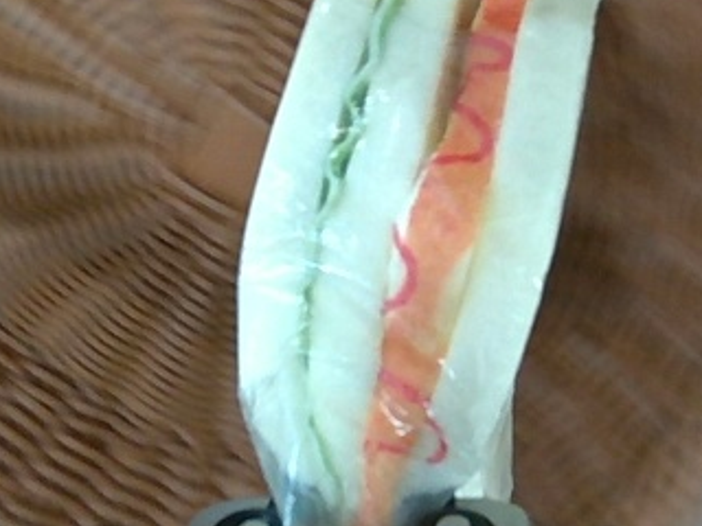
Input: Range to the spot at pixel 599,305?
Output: ~9.4 inches
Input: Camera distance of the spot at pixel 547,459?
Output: ~9.8 inches
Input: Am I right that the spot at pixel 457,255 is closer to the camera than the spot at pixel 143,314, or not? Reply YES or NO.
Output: YES
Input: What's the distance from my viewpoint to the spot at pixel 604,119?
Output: ~8.6 inches
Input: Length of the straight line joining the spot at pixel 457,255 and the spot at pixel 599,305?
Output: ~4.8 inches
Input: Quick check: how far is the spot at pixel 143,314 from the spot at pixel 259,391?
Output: ~6.1 inches
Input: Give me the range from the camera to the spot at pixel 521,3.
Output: ~5.5 inches
